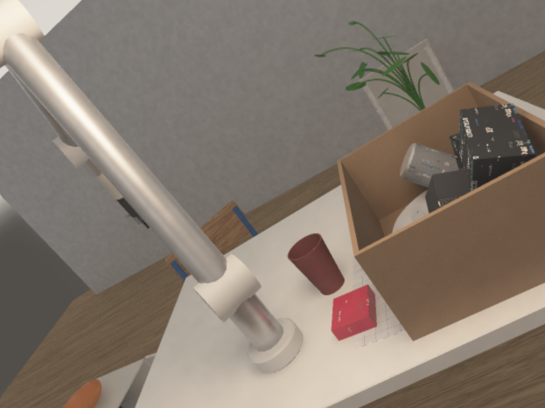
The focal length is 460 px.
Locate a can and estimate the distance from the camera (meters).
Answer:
(425,164), 0.873 meters

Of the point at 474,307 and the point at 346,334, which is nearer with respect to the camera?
the point at 474,307

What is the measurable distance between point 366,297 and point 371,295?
18 mm

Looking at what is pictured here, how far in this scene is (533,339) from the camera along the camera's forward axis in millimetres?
1630

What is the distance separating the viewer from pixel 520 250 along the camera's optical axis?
60.1 centimetres

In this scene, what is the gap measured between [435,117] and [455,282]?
41.7 centimetres

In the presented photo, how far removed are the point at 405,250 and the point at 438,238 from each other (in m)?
0.045

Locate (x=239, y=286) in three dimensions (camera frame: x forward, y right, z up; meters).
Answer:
(0.767, -0.056, -0.139)

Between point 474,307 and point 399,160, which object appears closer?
point 474,307

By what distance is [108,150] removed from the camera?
29.05 inches

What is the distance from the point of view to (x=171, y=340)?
1.168 metres

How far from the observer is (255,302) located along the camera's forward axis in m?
0.798

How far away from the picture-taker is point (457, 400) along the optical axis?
1609 mm

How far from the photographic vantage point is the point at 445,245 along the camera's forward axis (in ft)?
1.988

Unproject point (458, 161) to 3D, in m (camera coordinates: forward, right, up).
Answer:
(0.830, 0.336, 0.077)

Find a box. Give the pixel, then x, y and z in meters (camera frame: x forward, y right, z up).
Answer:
[492,142], at (0.605, 0.288, 0.080)

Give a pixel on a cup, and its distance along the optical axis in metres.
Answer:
(317, 264), 0.869 metres

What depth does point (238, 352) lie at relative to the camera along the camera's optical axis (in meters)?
0.933

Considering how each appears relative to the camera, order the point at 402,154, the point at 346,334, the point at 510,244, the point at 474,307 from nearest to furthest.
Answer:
1. the point at 510,244
2. the point at 474,307
3. the point at 346,334
4. the point at 402,154

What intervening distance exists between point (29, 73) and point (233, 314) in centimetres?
50.6
